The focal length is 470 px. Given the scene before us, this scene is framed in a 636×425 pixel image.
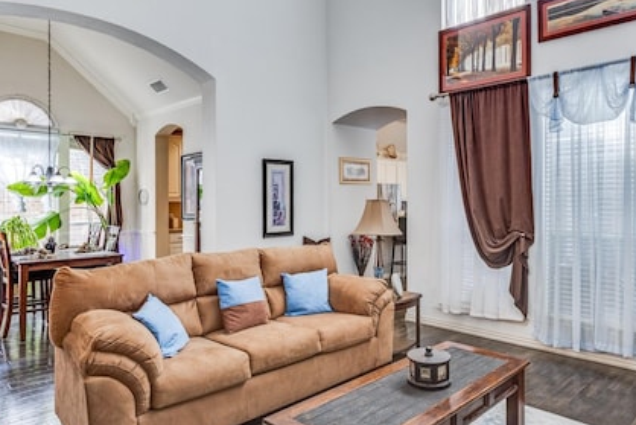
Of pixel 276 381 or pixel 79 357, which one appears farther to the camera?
pixel 276 381

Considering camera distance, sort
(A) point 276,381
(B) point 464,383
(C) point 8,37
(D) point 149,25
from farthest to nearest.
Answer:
(C) point 8,37 → (D) point 149,25 → (A) point 276,381 → (B) point 464,383

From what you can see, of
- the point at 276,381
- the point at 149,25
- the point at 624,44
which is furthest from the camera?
the point at 149,25

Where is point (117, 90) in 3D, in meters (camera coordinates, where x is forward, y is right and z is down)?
(8.05, -3.33, -2.05)

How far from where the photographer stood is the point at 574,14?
392 cm

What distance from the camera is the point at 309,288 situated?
12.6 ft

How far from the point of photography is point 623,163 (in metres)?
3.66

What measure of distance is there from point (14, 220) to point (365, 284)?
5.74 metres

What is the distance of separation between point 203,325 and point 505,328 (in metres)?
2.93

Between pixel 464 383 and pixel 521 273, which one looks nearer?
pixel 464 383

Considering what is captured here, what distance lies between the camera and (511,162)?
428 centimetres

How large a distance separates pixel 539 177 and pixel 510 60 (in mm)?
1176

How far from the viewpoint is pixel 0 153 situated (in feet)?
24.0

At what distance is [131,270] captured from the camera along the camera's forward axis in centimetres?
312

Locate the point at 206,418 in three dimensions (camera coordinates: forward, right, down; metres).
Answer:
(2.69, -0.62, 1.15)

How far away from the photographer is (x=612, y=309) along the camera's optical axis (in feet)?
12.3

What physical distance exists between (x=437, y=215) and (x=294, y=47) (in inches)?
108

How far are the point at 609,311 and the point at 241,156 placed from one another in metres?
3.95

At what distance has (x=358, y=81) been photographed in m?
5.78

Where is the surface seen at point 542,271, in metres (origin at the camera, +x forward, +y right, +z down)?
(4.18, 2.08, 0.55)

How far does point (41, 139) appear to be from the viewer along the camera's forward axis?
7670 millimetres

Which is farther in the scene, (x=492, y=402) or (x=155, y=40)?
(x=155, y=40)

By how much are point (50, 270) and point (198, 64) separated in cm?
277
